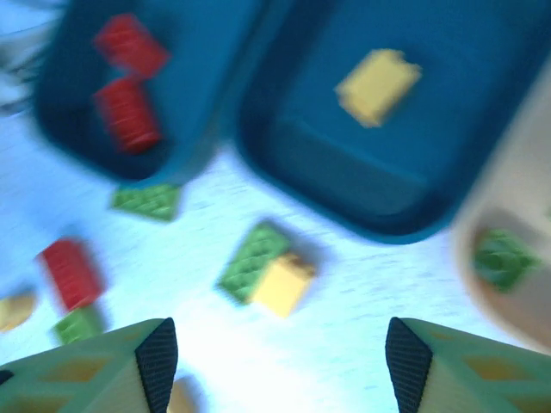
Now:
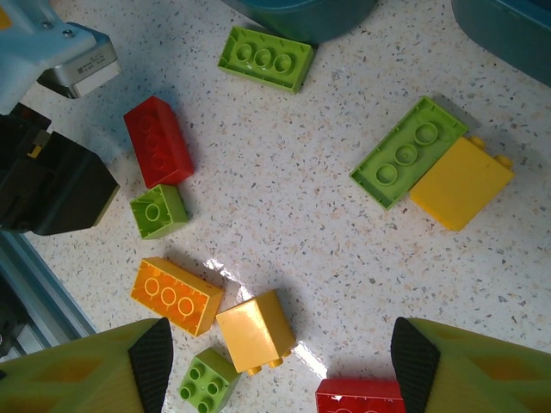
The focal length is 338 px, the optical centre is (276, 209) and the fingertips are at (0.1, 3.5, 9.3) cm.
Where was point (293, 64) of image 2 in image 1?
[166, 200]
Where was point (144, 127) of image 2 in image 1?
[58, 262]
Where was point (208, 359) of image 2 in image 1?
out of view
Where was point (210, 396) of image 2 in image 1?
out of view
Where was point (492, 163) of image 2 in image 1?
[300, 270]
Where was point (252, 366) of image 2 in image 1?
out of view
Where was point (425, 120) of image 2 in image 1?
[261, 239]
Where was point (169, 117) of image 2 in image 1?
[73, 254]
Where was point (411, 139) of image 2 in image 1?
[255, 253]
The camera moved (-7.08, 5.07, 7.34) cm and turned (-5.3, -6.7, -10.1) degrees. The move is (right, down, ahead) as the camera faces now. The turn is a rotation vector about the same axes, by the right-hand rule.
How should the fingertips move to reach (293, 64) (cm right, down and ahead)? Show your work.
Same point in image 1: (166, 200)
Lens distortion: small
Without the rotation = (166, 200) rotated by (5.3, 6.7, 10.1) degrees = (213, 154)
Disparity in y = 154 - 64 = 90 px
Pixels from centre = 154 - 209 = -55 px
Depth = (focal length × move down - pixels from centre × move ahead) / disparity = (338 × 5.07 - (-55) × 7.34) / 90 = (1713.66 - (-403.7)) / 90 = 2117.36 / 90 = 23.5 cm
Right of the camera ≈ 1.1 cm
Down from the camera ≈ -10.2 cm
From the fingertips = (right, down, depth) - fingertips = (1.1, -10.2, 23.5) - (0.1, 3.5, 9.3) = (1.0, -13.7, 14.2) cm
Between the fingers? no
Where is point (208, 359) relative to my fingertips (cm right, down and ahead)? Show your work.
Same point in image 1: out of view, so can't triangulate
Depth ≈ 23.7 cm
Right of the camera = (x - centre x) × depth / focal length = (208 - 276) × 23.7 / 338 = -4.8 cm
Down from the camera = (y - centre y) × depth / focal length = (359 - 209) × 23.7 / 338 = 10.5 cm
From the fingertips = (right, down, depth) - fingertips = (-4.8, 10.5, 23.7) - (0.1, 3.5, 9.3) = (-4.9, 7.0, 14.4) cm
Between the fingers? no
